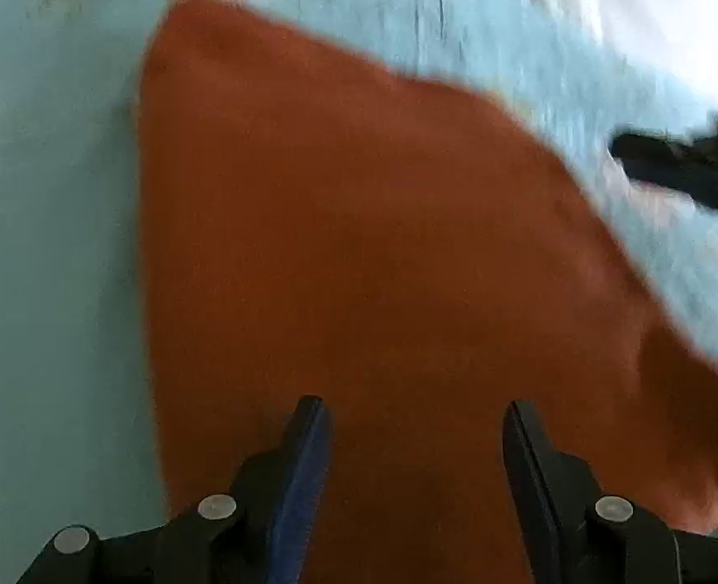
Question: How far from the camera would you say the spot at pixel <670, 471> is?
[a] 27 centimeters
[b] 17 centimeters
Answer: [b]

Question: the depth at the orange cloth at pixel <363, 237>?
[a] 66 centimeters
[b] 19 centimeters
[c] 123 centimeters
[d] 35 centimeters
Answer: [b]

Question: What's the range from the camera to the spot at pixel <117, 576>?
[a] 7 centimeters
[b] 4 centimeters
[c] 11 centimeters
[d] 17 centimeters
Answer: [a]

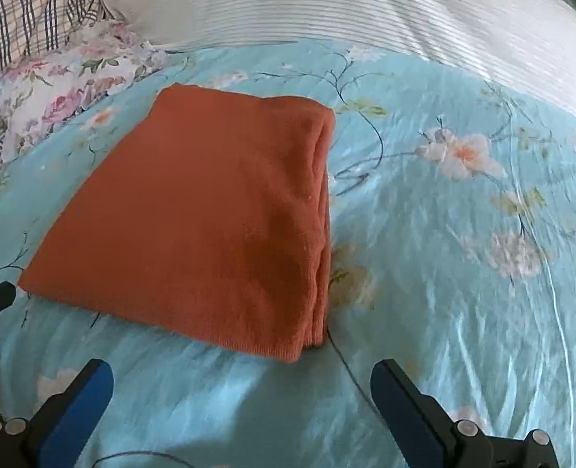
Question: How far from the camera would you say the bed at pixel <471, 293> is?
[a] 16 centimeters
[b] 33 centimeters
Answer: [a]

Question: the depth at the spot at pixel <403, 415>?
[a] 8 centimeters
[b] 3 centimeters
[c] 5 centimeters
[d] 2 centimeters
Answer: [a]

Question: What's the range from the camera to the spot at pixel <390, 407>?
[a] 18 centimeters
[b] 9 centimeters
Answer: [b]

